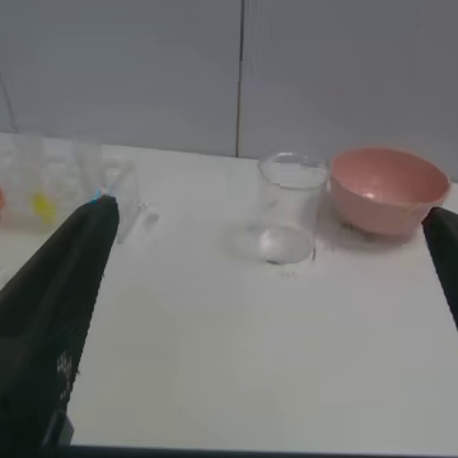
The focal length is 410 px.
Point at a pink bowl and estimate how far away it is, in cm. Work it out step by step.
Location: (389, 185)
Edge pixels: (331, 191), (447, 191)
Apparent size = 447 - 331 = 116 px
Physical size ≈ 14.6 cm
Depth = focal length × physical size / apparent size = 410 × 14.6 / 116 = 51.6 cm
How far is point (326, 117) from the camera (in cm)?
62.0
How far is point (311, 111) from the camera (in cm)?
61.8
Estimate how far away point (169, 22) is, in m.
0.570
